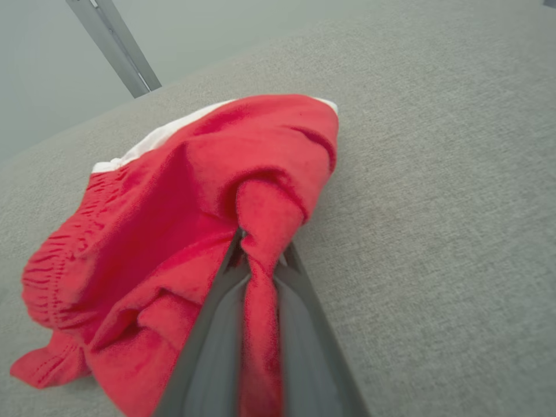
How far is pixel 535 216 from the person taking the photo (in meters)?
0.133

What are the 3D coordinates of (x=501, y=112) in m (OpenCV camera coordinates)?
(0.131, -0.056, 0.176)

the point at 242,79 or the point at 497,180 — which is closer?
the point at 497,180

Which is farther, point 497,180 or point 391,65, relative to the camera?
point 391,65

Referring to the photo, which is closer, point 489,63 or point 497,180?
point 497,180

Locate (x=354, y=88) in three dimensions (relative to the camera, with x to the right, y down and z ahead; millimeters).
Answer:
(59, -93, 226)

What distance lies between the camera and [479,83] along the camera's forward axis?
196 mm

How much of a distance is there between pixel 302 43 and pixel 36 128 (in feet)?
2.257

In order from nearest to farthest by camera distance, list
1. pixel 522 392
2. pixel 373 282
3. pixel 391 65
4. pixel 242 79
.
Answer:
pixel 522 392, pixel 373 282, pixel 391 65, pixel 242 79

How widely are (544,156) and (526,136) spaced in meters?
0.016

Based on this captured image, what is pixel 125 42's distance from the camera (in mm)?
567

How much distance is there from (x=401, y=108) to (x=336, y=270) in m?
0.126

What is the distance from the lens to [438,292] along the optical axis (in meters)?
0.124

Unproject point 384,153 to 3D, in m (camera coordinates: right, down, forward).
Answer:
(0.063, -0.033, 0.177)

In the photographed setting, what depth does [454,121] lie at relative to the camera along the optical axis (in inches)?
7.07

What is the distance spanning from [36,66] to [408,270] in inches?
30.46

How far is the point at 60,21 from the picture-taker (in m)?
0.503

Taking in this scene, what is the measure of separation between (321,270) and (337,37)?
10.13 inches

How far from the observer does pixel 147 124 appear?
0.274m

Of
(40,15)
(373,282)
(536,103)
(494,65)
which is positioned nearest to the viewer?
(373,282)

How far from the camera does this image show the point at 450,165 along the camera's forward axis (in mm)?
161

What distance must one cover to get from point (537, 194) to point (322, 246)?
10.1 cm

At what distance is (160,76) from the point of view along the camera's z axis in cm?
63.3
